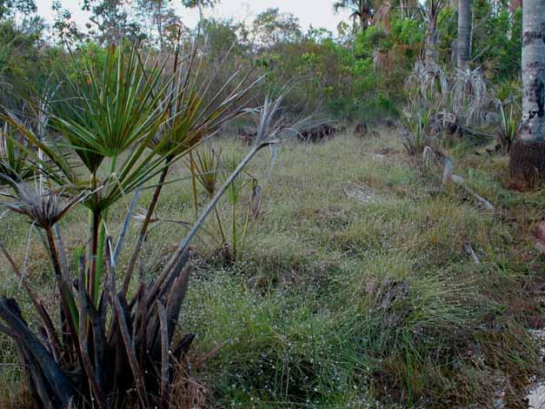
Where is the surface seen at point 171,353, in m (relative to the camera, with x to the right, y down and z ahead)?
(-0.39, 0.58, 2.28)

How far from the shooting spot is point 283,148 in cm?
890

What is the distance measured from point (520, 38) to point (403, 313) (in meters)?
17.9

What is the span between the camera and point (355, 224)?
4.72 meters

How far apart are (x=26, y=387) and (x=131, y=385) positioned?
0.48m

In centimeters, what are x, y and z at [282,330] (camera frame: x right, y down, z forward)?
(5, 65, 296)

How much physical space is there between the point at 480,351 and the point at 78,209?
3.88m

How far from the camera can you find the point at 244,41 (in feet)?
64.8

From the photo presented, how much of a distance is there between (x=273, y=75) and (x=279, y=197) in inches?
291

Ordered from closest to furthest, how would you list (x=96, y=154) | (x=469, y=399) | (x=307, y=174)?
(x=96, y=154) < (x=469, y=399) < (x=307, y=174)

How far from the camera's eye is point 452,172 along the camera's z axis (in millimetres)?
6590

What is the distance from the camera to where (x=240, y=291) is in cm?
339

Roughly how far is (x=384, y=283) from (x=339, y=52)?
43.0 ft

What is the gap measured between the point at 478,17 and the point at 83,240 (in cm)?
1862

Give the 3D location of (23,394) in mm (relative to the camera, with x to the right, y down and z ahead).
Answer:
(-1020, 781, 2435)

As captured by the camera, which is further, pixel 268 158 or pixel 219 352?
pixel 268 158

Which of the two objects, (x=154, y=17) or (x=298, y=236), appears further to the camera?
(x=154, y=17)

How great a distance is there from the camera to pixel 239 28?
845 inches

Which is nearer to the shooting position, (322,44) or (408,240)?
(408,240)

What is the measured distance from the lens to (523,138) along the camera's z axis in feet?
21.7

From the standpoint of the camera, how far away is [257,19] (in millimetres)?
28081

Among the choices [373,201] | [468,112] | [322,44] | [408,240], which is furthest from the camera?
[322,44]

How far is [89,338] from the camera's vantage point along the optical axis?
7.13 ft
